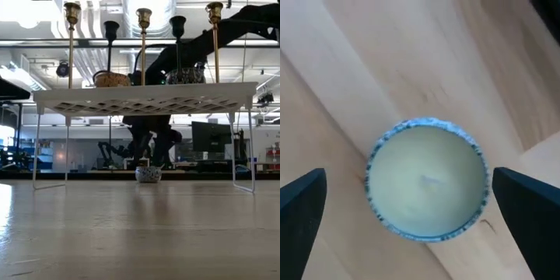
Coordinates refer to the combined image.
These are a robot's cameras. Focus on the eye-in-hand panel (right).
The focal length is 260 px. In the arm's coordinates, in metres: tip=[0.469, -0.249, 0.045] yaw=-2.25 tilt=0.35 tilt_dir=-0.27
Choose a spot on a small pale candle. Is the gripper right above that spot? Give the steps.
Small pale candle: at (426, 178)
Spot straight below the gripper: (418, 175)
Gap right in the picture ≈ 0.004 m
Gap up in the picture ≈ -0.002 m
Picture right, in the arm's axes = (cos(yaw), sin(yaw)) = (cos(-2.25), sin(-2.25)) = (-0.628, -0.778)
Picture up, in the arm's axes = (-sin(yaw), cos(yaw)) = (0.778, -0.628)
Move = gap right × picture right + gap up × picture up = 0.004 × (-0.628, -0.778) + (-0.002) × (0.778, -0.628) = (-0.004, -0.002) m
New position = tip + move = (0.469, -0.249) + (-0.004, -0.002) = (0.465, -0.251) m
Distance to move = √((-0.004)² + (-0.002)²) = 0.004 m
Lined up (within 0.02 m)? 0.004 < 0.02, so yes
